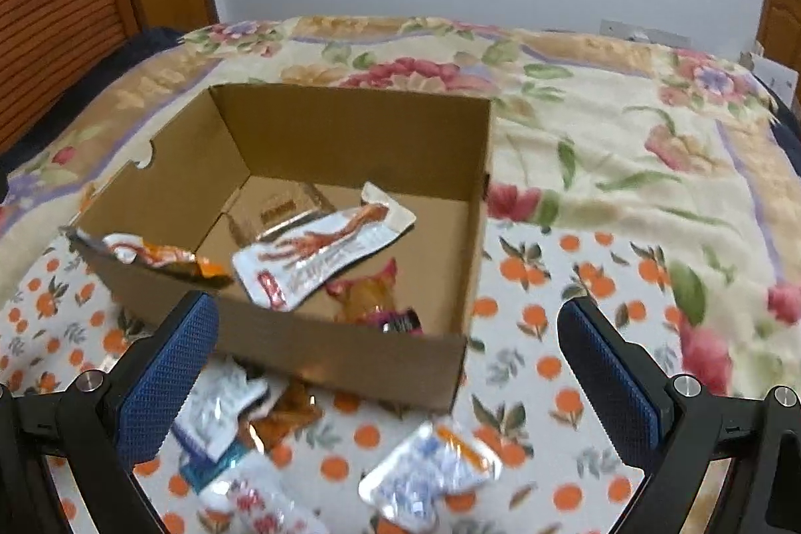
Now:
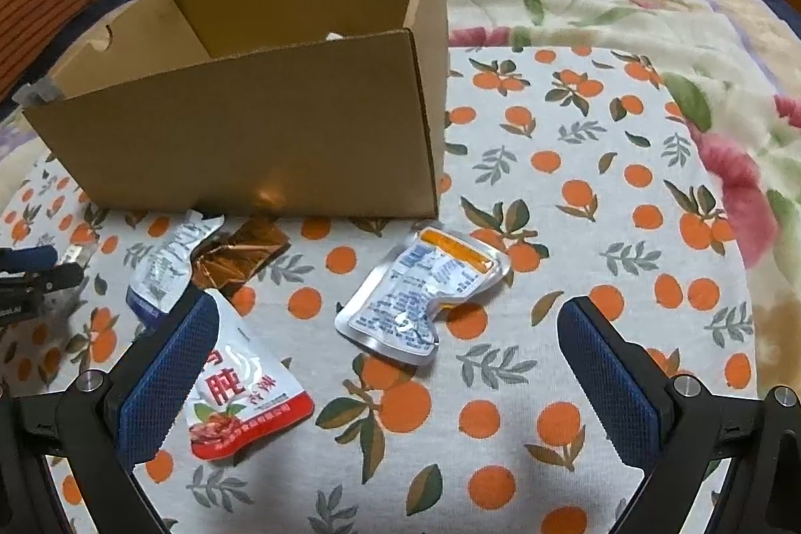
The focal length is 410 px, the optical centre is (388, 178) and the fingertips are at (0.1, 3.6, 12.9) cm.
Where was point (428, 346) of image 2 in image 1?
[430, 521]
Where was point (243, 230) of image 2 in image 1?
[284, 398]
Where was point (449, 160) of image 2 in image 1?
[468, 356]
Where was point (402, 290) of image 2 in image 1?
[416, 476]
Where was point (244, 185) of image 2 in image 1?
[288, 364]
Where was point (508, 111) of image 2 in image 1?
[526, 309]
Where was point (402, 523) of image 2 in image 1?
out of view
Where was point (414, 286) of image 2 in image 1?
[426, 476]
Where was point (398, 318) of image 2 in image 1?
[411, 497]
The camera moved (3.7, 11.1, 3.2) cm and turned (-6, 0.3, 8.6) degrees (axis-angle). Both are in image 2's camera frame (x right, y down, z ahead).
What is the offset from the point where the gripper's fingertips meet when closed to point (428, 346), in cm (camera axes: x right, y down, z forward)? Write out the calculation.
Same point in image 1: (430, 521)
Lens distortion: too large to triangulate
Estimated depth: about 17.9 cm
Right of the camera: about 1.9 cm
Down from the camera: about 7.8 cm
From the fingertips = (right, down, depth) - fingertips = (1.9, 7.8, 17.9) - (0.1, 3.6, 12.9) = (1.8, 4.2, 5.0) cm
Between the fingers? no
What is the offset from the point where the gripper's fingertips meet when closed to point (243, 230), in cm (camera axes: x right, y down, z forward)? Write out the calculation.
Same point in image 1: (284, 398)
Lens distortion: too large to triangulate
Estimated depth: about 25.0 cm
Right of the camera: about -9.3 cm
Down from the camera: about 3.3 cm
From the fingertips = (right, down, depth) - fingertips = (-9.3, 3.3, 25.0) - (0.1, 3.6, 12.9) = (-9.4, -0.3, 12.1) cm
Between the fingers? no
